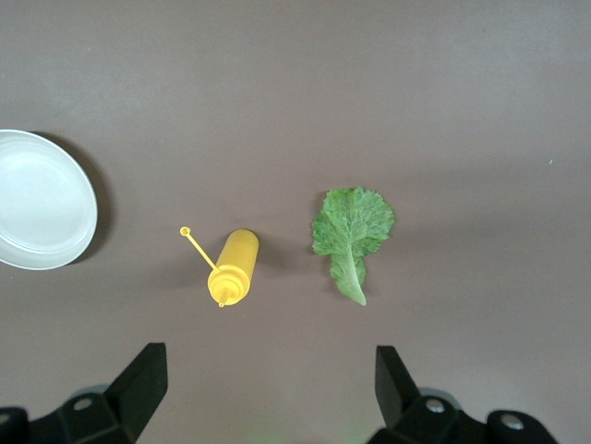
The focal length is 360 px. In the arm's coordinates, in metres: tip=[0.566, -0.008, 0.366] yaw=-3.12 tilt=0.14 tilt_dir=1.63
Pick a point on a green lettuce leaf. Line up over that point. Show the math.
Green lettuce leaf: at (354, 222)
Going straight down, the gripper lands at: (286, 200)
Offset right in the picture: about 0.096 m
Offset up in the picture: about -0.030 m
Picture right, in the arm's axes = (cos(yaw), sin(yaw)) = (cos(-3.12), sin(-3.12)) = (-1.000, -0.022)
Picture up, in the arm's axes = (-sin(yaw), cos(yaw)) = (0.022, -1.000)
Move = offset right * picture right + offset up * picture up = 0.096 * (-1.000, -0.022) + (-0.030) * (0.022, -1.000) = (-0.097, 0.028) m
New position = tip + move = (0.566, -0.008) + (-0.097, 0.028) = (0.469, 0.020) m
Length of the move = sqrt((-0.097)^2 + 0.028^2) = 0.101 m
Lined up to begin with (within 0.02 m)? 0.101 >= 0.02, so no
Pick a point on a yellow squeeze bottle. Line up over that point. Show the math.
Yellow squeeze bottle: at (228, 282)
Going straight down, the gripper lands at: (286, 200)
Offset right in the picture: about -0.062 m
Offset up in the picture: about -0.062 m
Picture right, in the arm's axes = (cos(yaw), sin(yaw)) = (cos(-3.12), sin(-3.12)) = (-1.000, -0.022)
Picture up, in the arm's axes = (-sin(yaw), cos(yaw)) = (0.022, -1.000)
Move = offset right * picture right + offset up * picture up = -0.062 * (-1.000, -0.022) + (-0.062) * (0.022, -1.000) = (0.061, 0.063) m
New position = tip + move = (0.566, -0.008) + (0.061, 0.063) = (0.627, 0.055) m
Length of the move = sqrt(0.061^2 + 0.063^2) = 0.088 m
Lined up to begin with (within 0.02 m)? 0.088 >= 0.02, so no
